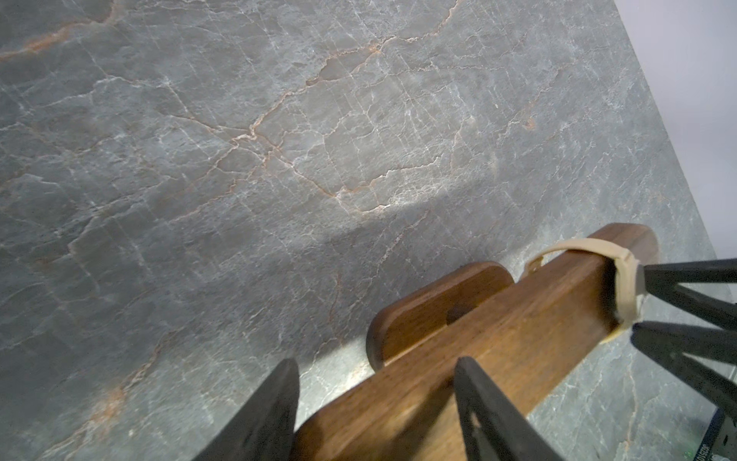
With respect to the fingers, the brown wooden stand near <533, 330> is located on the right.
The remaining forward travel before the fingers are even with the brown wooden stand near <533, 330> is 0.8 in.
